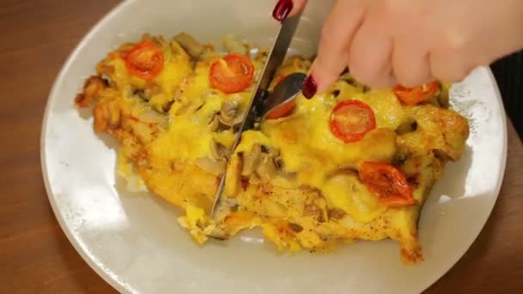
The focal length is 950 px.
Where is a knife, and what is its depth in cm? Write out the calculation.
Position in the image: (261, 90)
Endpoints: (211, 216), (298, 13)
Size in the image = √((298 - 211)² + (216 - 13)²) = 221 px
Actual size ≈ 13.6 cm
Depth = focal length · actual size / size in the image = 950 · 13.6 / 221 = 58.5 cm
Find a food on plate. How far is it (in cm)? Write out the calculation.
Position in the image: (274, 160)
Endpoints: (75, 101), (436, 180)
Size in the image = √((436 - 75)² + (180 - 101)²) = 370 px
Actual size ≈ 22.4 cm
Depth = focal length · actual size / size in the image = 950 · 22.4 / 370 = 57.5 cm
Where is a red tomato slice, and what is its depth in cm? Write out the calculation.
Position in the image: (386, 184)
Endpoints: (361, 164), (414, 203)
Size in the image = √((414 - 361)² + (203 - 164)²) = 66 px
Actual size ≈ 3.8 cm
Depth = focal length · actual size / size in the image = 950 · 3.8 / 66 = 54.7 cm
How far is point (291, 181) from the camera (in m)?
0.565
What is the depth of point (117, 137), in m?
0.605
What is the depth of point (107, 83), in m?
0.615
